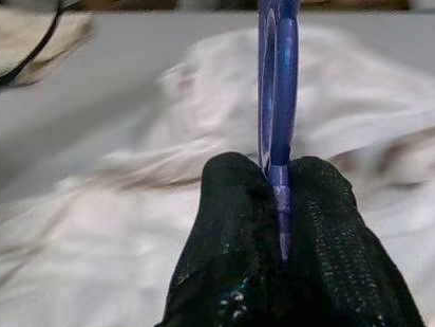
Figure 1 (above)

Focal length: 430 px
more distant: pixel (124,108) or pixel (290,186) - Pixel (124,108)
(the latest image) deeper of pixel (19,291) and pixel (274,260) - Pixel (19,291)
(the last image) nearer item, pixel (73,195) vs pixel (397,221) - Pixel (397,221)
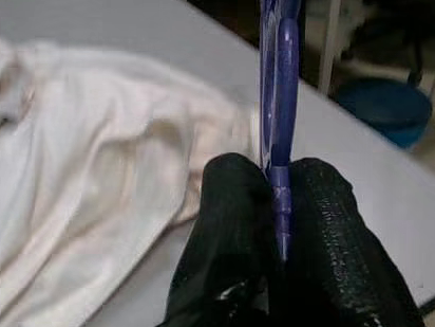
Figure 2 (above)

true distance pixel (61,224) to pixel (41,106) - 8.4 cm
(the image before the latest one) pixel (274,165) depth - 8.9 cm
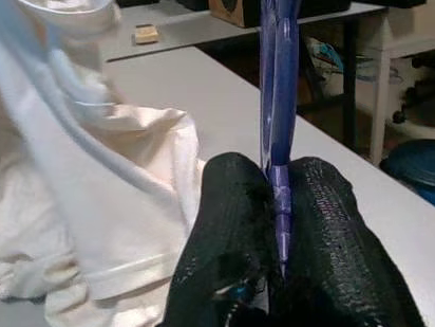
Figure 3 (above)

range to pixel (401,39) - 98.1 cm
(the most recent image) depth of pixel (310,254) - 6.5 cm
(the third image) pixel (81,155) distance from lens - 25.4 cm
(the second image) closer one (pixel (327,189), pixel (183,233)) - Pixel (327,189)
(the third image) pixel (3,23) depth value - 22.8 cm
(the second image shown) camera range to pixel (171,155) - 24.9 cm
